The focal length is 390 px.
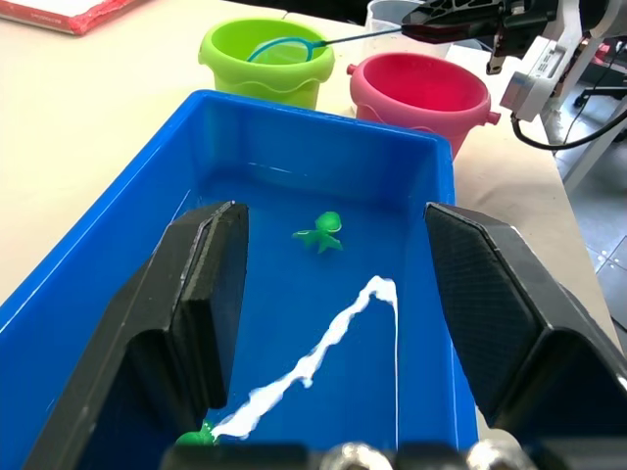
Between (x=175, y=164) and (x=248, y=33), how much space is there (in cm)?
18.7

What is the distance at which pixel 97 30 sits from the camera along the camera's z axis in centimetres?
54.6

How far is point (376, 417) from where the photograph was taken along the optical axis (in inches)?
7.70

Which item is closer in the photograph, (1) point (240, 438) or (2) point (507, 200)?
(1) point (240, 438)

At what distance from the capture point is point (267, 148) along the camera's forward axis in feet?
0.966

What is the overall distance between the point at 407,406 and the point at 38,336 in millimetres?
173

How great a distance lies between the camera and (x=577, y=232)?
33.8cm

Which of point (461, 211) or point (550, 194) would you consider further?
point (550, 194)

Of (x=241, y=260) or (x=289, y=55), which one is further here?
(x=289, y=55)

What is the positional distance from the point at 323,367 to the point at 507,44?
0.890 ft

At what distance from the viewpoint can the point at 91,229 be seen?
186mm

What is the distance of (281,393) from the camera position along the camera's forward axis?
19.8 cm

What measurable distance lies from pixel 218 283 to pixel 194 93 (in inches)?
9.97

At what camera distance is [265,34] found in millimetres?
374

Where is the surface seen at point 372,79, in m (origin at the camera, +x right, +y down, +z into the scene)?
(0.054, -0.137, 0.344)

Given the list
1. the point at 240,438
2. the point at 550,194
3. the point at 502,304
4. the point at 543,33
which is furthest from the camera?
the point at 550,194

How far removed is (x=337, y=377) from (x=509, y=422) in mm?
151

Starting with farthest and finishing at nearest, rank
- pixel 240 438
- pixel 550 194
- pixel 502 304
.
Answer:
pixel 550 194
pixel 240 438
pixel 502 304

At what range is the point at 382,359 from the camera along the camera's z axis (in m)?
0.217

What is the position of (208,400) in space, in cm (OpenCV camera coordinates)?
(-1.8, 2.9, 6.6)

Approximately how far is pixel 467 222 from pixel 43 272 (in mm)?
174

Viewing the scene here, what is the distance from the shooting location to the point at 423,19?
311 millimetres

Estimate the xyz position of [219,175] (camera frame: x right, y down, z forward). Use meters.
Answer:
(-0.075, -0.046, 0.311)
